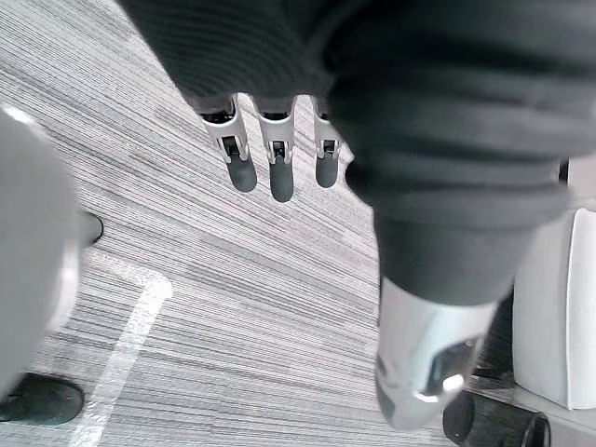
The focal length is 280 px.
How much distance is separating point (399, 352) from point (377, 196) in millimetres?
40

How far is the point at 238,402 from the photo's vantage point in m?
0.58

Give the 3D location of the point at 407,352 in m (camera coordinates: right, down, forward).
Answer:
(0.025, 0.029, 0.068)

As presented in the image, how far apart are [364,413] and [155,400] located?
54.0 centimetres

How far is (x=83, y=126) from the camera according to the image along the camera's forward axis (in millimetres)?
469

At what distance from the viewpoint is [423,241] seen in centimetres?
5.8

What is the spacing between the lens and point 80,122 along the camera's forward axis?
1.531 ft

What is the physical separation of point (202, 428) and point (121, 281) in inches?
12.61

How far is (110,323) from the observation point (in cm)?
47.2

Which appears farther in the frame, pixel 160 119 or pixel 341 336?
pixel 341 336

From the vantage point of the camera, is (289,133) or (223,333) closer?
(289,133)

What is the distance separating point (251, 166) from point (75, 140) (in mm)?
468

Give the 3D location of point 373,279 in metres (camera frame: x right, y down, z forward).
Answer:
(0.198, 0.140, 0.809)

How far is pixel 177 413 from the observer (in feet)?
1.70

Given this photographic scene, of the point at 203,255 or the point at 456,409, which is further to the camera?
the point at 456,409

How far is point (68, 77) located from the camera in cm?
46.2

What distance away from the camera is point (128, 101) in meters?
0.51

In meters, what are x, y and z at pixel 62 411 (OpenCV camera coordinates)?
(-0.376, 0.279, 0.431)

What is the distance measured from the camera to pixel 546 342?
2.727 ft

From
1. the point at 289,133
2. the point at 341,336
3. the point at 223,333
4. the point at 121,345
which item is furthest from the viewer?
the point at 341,336

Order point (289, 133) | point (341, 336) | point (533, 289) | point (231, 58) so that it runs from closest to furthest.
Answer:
point (231, 58), point (289, 133), point (341, 336), point (533, 289)

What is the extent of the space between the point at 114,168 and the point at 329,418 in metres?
0.73

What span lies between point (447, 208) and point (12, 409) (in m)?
0.62
